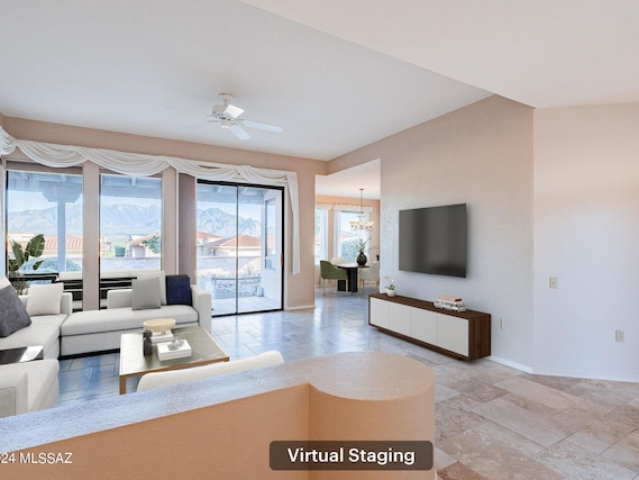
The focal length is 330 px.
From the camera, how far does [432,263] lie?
4.60 m

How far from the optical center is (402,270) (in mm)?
5193

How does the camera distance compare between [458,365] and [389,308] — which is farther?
[389,308]

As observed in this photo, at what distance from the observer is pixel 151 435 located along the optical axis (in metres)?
0.91

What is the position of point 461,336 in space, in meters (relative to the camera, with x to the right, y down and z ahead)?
(1.64, 1.12, 3.79)

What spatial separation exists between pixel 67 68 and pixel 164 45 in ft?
4.07

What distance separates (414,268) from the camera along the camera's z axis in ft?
16.1

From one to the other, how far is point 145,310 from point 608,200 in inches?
217

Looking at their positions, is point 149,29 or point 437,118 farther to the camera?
point 437,118

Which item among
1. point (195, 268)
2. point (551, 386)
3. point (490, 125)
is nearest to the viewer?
point (551, 386)

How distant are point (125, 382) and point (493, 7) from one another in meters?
3.57

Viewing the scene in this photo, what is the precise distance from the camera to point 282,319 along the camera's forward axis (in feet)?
19.5

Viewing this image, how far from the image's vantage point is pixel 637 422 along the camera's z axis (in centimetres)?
249

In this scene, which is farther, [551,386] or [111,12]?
[551,386]

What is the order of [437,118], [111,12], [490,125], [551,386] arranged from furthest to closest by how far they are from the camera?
[437,118] > [490,125] > [551,386] > [111,12]

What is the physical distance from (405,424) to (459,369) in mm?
2978

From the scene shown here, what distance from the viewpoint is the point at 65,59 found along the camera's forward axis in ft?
10.8

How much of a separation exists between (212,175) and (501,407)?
211 inches

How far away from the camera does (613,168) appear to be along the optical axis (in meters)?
3.29

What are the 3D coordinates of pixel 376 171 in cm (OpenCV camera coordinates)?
(116, -137, 662)

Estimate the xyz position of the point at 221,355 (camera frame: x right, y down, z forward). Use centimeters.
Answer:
(-83, 99, 288)

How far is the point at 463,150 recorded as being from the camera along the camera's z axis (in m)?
4.23

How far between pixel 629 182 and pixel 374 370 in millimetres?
3699
